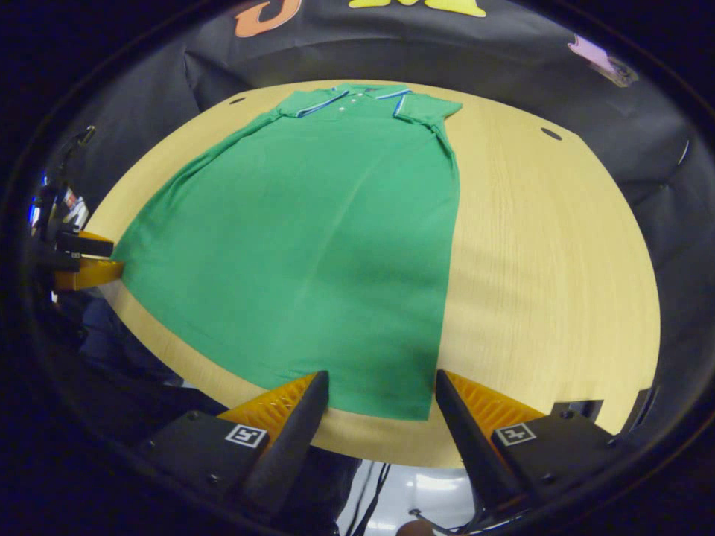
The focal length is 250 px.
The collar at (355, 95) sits 36.2 cm from the camera.
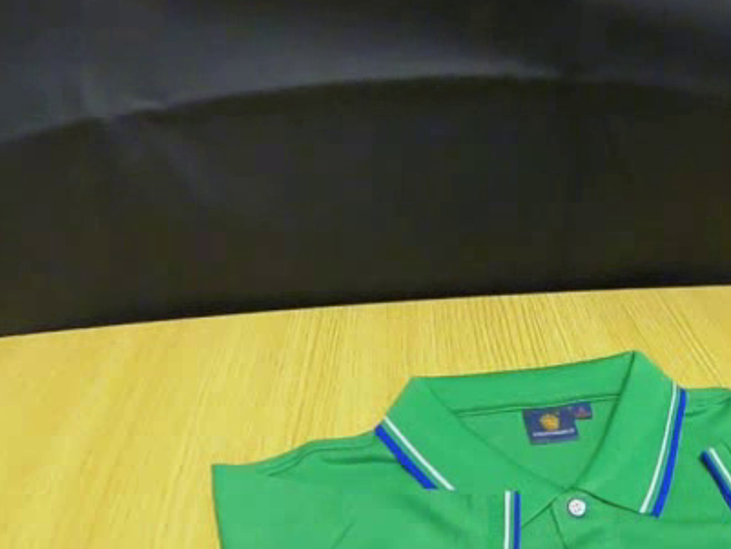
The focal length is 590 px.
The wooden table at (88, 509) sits 13.3 cm from the camera.
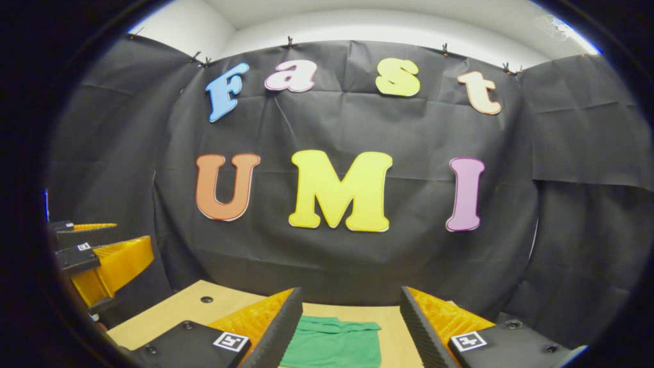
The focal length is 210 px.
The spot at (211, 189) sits 76.0 cm from the camera.
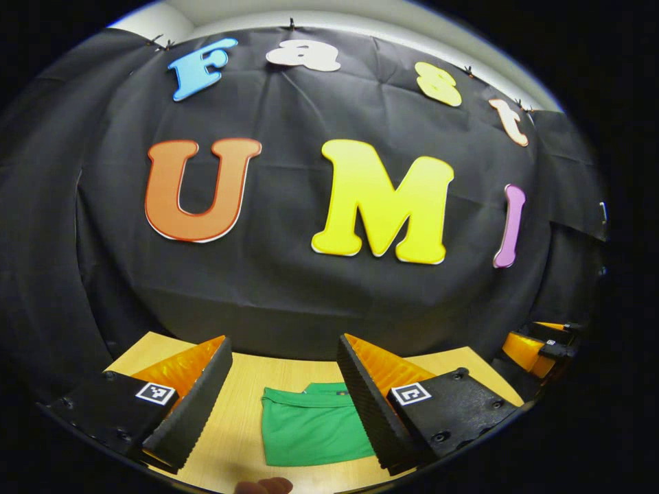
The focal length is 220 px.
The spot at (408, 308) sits 54.0 cm from the camera.
